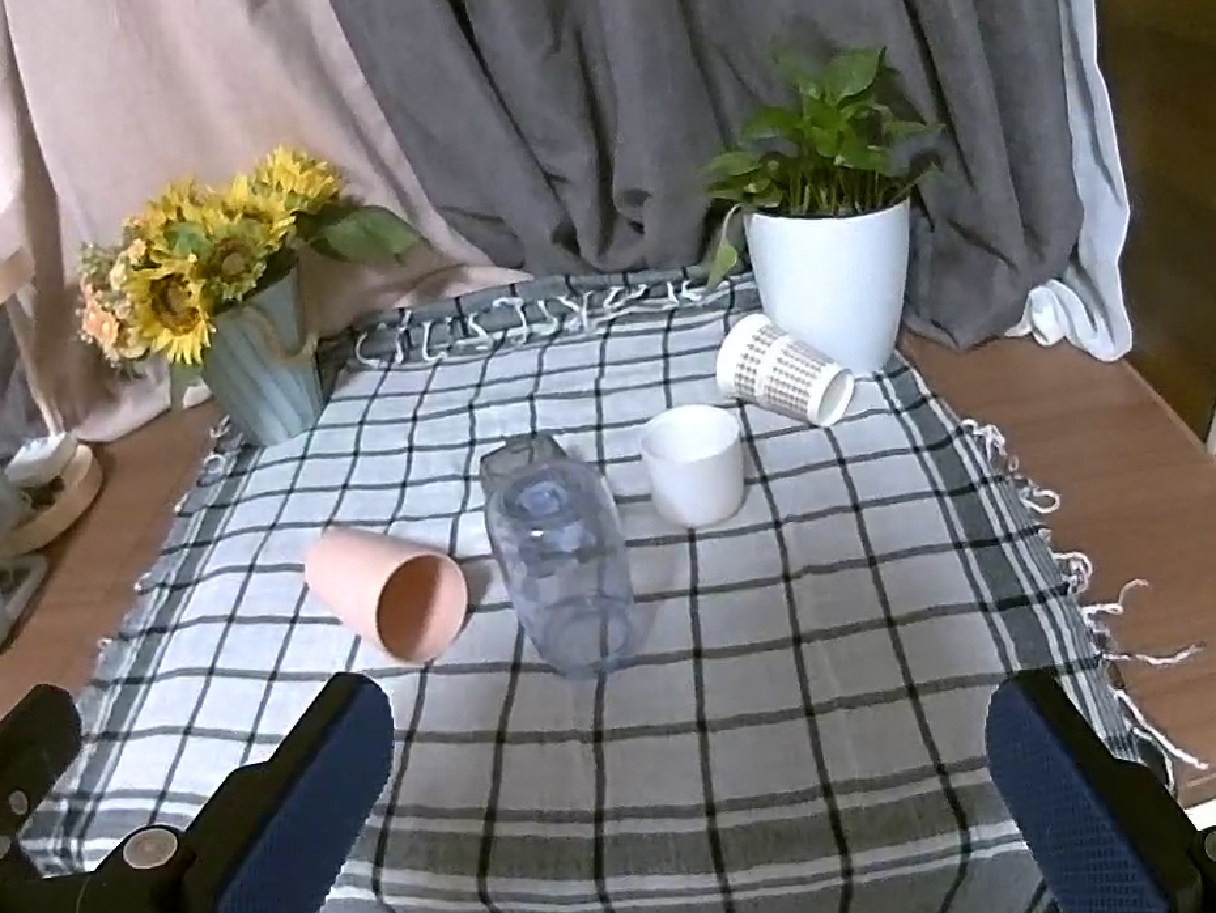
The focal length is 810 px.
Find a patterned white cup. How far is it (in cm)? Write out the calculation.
Pixel: (782, 369)
Endpoints: (723, 341), (841, 418)
Apparent size = √((841 − 723)² + (418 − 341)²) = 141 px
Actual size ≈ 11.2 cm
Depth = focal length × actual size / apparent size = 810 × 11.2 / 141 = 64.3 cm
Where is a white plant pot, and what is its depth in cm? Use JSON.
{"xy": [827, 289], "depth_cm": 62.9}
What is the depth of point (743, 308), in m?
0.807
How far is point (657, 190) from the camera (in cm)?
73.7
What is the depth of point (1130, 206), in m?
0.599
